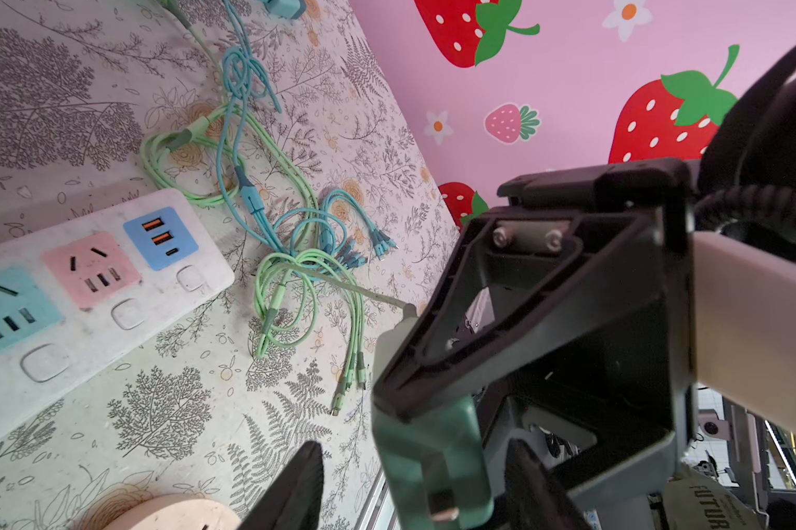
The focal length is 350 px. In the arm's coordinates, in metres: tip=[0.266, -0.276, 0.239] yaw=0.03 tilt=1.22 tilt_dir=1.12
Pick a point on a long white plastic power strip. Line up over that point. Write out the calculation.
Long white plastic power strip: at (54, 300)
Where the gripper would land: (413, 460)
Error right in the image ~ -0.066 m
Error up in the image ~ 0.075 m
Image right, in the arm's axes = (cos(yaw), sin(yaw)) = (cos(0.03), sin(0.03)) = (1.000, 0.030)
Image up, in the arm's axes = (-sin(yaw), cos(yaw)) = (-0.030, 1.000)
Move = error right * image right + error up * image up = -0.066 * (1.000, 0.030) + 0.075 * (-0.030, 1.000) = (-0.068, 0.073) m
Goal = tip + move = (0.266, -0.276) + (-0.068, 0.073) = (0.198, -0.203) m
Length of the move = sqrt((-0.068)**2 + 0.073**2) = 0.100 m
Lined up to begin with (within 0.02 m)? 0.100 >= 0.02, so no
